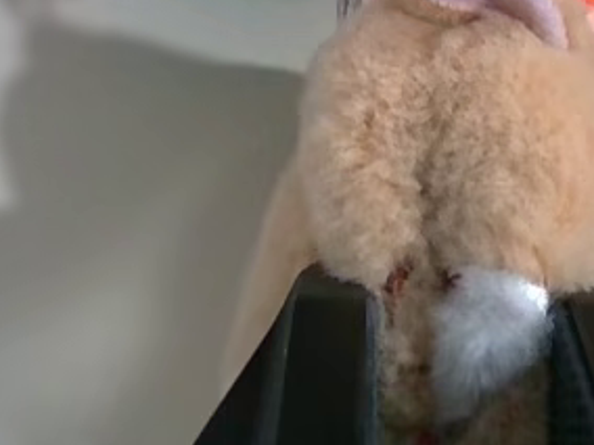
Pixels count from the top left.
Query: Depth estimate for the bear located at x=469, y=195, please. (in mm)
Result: 81 millimetres
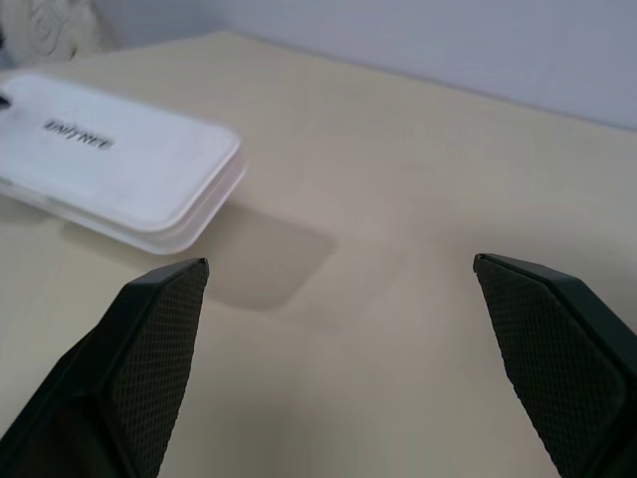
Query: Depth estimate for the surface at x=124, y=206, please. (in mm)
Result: 211 millimetres
